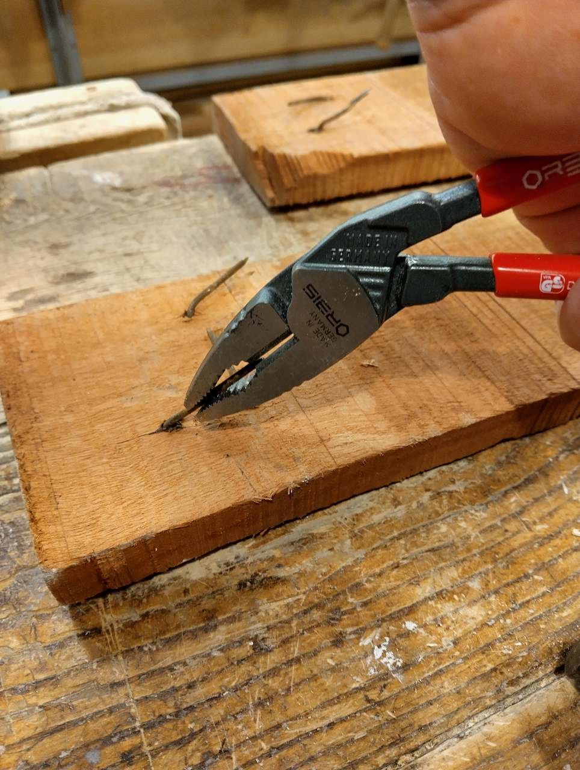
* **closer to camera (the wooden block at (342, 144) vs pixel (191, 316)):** pixel (191, 316)
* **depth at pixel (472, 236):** 0.337 m
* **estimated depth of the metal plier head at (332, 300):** 0.248 m
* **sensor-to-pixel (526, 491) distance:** 0.282 m
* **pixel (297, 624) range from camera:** 0.252 m
